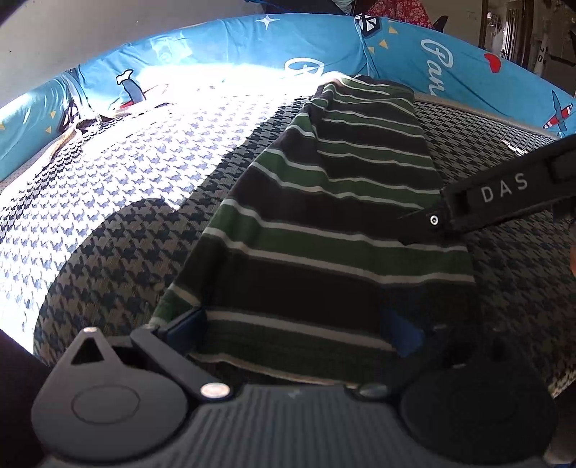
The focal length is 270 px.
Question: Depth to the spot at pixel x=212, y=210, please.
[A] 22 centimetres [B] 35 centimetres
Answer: [A] 22 centimetres

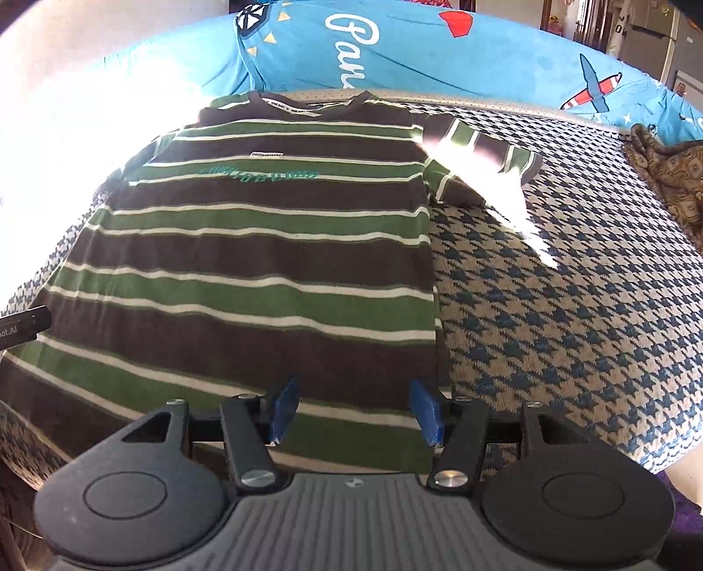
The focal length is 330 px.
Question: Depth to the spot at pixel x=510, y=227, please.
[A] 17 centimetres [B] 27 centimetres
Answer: [B] 27 centimetres

